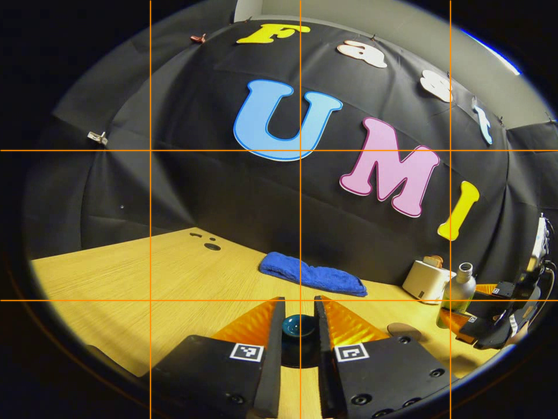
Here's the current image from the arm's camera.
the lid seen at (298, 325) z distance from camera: 0.10 metres
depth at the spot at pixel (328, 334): 0.07 metres
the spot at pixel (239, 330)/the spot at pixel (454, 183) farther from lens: The spot at pixel (454, 183)
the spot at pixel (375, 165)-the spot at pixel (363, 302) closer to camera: The spot at pixel (363, 302)
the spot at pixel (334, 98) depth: 0.58 metres
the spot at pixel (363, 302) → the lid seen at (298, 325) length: 0.48 metres
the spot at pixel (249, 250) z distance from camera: 0.69 metres
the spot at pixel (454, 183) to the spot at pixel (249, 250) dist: 0.97 metres
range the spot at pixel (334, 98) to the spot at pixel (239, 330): 0.79 metres
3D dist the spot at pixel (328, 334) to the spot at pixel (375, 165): 0.68 metres
